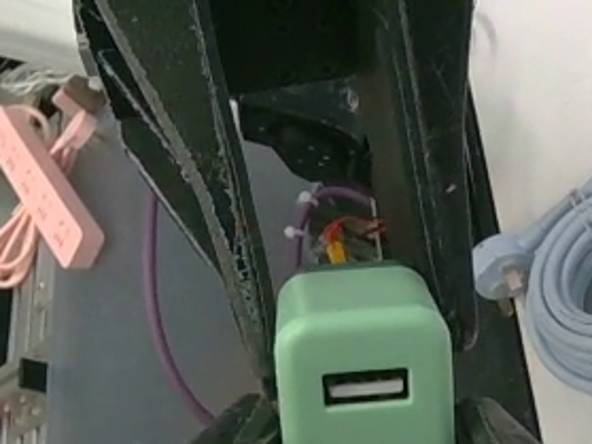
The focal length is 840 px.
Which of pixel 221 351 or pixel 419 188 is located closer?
pixel 419 188

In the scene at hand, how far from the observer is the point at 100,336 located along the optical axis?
0.774 m

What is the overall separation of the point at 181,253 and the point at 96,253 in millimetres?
141

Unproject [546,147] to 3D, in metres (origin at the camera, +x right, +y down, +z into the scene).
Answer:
(0.145, -0.043, 0.475)

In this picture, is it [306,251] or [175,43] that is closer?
[175,43]

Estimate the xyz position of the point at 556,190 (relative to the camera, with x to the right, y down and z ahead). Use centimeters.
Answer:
(14.7, -1.8, 46.0)

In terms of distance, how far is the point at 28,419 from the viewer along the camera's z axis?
823 millimetres

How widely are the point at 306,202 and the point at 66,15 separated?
22.5cm

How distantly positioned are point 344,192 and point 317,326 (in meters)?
0.461

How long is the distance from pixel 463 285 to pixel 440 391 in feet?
0.115

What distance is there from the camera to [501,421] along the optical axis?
11.4cm

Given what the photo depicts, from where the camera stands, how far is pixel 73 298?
0.836 metres

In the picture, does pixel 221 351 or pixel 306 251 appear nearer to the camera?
pixel 306 251

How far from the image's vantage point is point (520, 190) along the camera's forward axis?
1.572 feet

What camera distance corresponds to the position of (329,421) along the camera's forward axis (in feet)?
0.392

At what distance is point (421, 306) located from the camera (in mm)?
121

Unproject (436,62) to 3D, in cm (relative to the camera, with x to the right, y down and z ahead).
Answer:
(2.5, -2.8, 14.7)

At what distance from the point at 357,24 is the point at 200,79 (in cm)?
5.5

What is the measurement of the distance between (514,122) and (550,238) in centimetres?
11.1

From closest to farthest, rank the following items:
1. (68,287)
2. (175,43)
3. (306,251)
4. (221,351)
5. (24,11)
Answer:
(175,43) < (24,11) < (306,251) < (221,351) < (68,287)

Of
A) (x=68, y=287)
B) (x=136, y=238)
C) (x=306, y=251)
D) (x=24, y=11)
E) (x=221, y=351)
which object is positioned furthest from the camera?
(x=68, y=287)

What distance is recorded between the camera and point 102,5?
13.9 centimetres

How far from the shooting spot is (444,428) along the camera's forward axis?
0.120 meters
